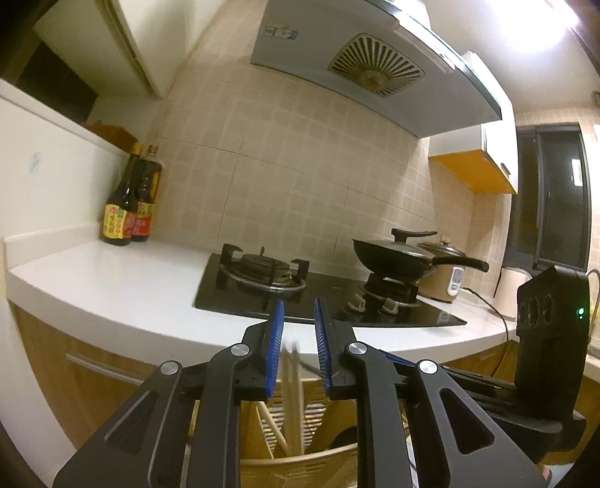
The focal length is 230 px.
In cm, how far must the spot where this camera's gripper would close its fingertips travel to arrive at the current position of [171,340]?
18.1

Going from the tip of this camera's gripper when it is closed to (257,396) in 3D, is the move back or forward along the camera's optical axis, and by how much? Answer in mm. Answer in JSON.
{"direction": "back", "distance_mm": 66}

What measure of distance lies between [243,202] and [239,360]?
2.538ft

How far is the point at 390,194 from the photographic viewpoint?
3.213ft

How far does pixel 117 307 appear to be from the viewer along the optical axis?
0.726 feet

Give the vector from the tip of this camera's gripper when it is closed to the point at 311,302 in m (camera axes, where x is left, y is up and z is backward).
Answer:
(-0.026, -0.077, -0.346)

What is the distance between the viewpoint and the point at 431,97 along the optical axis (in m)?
0.66

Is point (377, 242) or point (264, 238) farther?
point (264, 238)

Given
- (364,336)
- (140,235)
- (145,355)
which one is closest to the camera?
(145,355)

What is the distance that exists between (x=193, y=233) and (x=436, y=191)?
119.6 cm

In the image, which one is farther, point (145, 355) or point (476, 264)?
point (476, 264)

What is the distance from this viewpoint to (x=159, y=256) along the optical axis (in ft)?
1.66

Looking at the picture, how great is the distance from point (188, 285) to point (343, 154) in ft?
2.54

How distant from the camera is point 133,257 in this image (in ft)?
1.41

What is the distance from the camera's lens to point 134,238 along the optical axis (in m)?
0.56

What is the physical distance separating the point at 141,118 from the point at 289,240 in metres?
0.76

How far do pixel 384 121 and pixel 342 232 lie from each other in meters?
0.58

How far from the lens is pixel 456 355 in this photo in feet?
1.33

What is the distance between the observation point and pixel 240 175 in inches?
30.54

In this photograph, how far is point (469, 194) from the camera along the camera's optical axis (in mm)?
1177

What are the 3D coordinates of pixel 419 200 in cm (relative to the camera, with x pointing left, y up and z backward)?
(-60.9, 24.6, -103.9)

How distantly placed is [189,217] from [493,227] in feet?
5.26

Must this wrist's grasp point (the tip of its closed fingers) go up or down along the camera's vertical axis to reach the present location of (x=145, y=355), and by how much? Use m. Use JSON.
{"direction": "down", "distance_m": 0.091}

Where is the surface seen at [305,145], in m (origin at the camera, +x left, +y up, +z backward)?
(-0.022, 0.400, -0.828)

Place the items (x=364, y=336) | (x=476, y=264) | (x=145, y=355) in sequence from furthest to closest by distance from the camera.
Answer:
1. (x=476, y=264)
2. (x=364, y=336)
3. (x=145, y=355)

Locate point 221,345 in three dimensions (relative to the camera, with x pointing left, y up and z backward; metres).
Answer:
(0.090, -0.110, -0.237)

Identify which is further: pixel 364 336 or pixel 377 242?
pixel 377 242
